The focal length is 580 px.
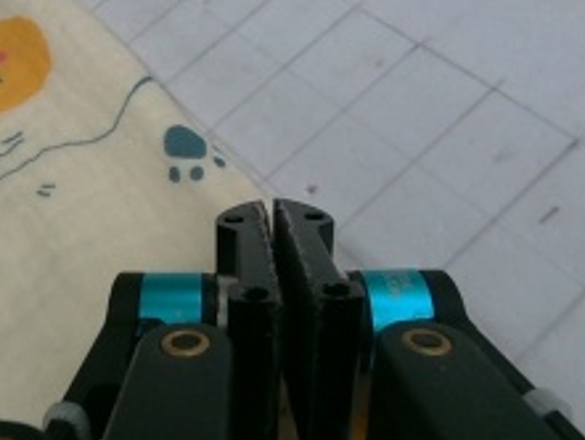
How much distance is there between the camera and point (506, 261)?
0.364 feet

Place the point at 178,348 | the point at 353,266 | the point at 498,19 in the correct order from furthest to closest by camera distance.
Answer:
the point at 498,19, the point at 353,266, the point at 178,348

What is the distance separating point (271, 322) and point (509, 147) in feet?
0.232

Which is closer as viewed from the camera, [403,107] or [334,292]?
[334,292]

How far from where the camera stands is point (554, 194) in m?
0.116

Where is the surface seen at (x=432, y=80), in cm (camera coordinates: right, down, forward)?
(3.0, -3.0, 13.1)

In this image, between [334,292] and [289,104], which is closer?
[334,292]

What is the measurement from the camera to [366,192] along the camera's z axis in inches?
4.74

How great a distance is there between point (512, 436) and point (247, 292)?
34 millimetres

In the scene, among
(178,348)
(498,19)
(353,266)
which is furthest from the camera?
(498,19)

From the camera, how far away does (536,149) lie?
0.395ft

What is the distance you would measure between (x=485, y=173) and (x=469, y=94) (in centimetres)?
2.0

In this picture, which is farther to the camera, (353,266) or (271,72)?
(271,72)

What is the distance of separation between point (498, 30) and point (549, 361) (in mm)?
73

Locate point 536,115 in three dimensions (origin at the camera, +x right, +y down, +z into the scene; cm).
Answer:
(4.8, -2.1, 12.4)

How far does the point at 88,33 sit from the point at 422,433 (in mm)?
132

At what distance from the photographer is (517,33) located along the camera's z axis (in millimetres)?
134

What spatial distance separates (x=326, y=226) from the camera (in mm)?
93

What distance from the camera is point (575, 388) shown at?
10.0 cm

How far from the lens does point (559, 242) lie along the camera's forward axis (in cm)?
11.1

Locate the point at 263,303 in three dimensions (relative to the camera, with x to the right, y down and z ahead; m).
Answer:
(-0.004, 0.011, 0.074)

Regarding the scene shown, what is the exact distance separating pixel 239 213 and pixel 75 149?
0.189 ft

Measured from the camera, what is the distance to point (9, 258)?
0.401ft
